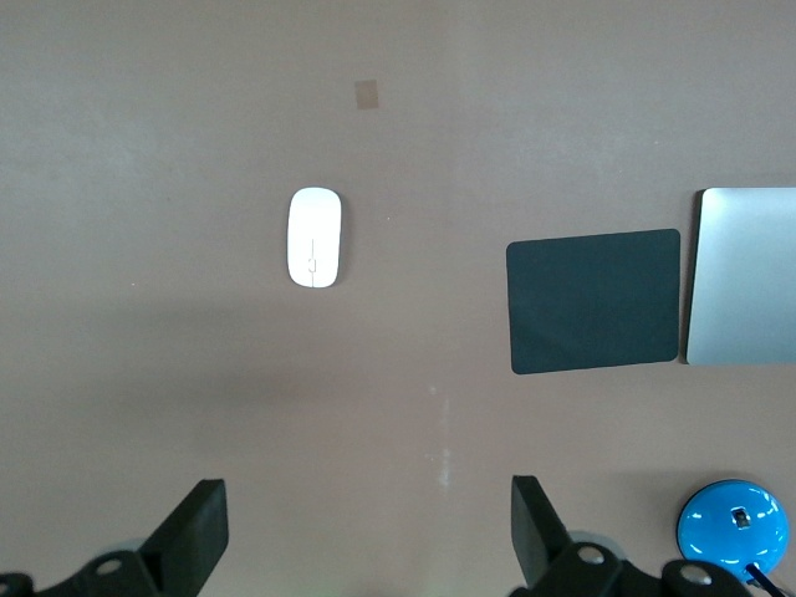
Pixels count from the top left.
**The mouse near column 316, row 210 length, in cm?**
11.2

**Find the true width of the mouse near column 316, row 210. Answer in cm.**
6.0

